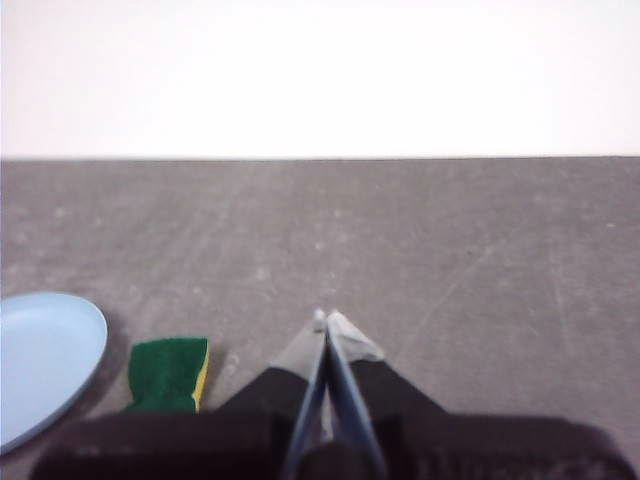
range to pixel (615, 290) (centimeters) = 48
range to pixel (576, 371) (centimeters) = 40
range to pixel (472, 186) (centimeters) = 69
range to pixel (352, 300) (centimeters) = 49
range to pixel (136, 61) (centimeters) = 76
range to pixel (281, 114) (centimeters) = 78
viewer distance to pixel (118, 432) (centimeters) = 5
